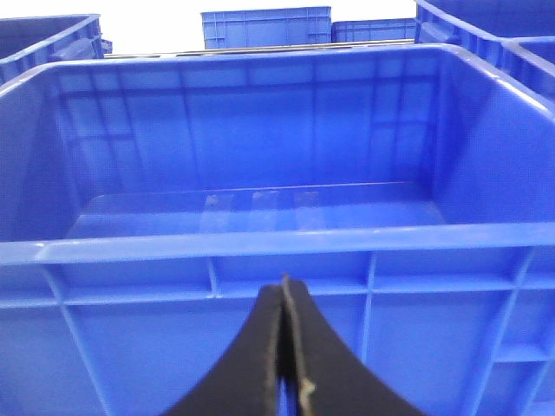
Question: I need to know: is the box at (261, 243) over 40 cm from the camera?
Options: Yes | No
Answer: No

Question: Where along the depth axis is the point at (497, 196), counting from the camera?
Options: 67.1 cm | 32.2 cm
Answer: 32.2 cm

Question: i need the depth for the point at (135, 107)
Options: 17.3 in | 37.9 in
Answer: 17.3 in

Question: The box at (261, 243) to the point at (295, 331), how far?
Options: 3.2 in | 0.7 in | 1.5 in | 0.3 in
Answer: 3.2 in

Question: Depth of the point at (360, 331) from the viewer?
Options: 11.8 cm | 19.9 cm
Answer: 19.9 cm

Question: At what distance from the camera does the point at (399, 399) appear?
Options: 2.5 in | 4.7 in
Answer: 2.5 in

